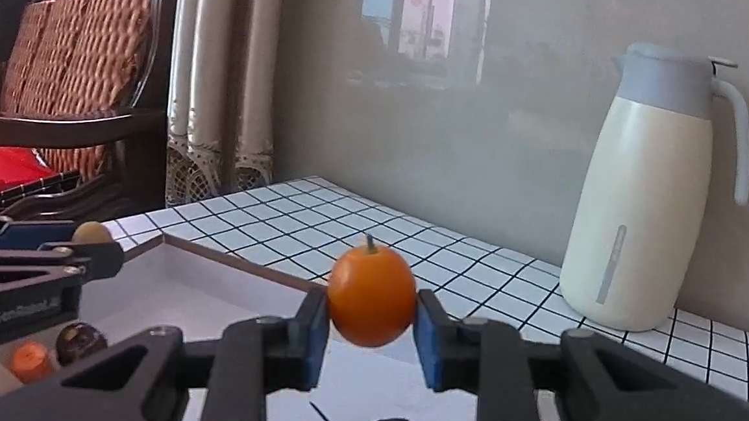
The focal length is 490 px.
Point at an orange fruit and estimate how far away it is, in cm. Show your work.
Pixel: (370, 293)
Edge pixels: (341, 256), (401, 333)
Apparent span = √((401 − 341)² + (333 − 256)²) = 98 px
Physical span ≈ 3.0 cm
Distance from the camera = focal length × physical span / apparent span = 490 × 3.0 / 98 = 15.0 cm
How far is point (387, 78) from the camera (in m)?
0.702
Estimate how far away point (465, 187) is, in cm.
64.7
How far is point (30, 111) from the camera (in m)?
1.294
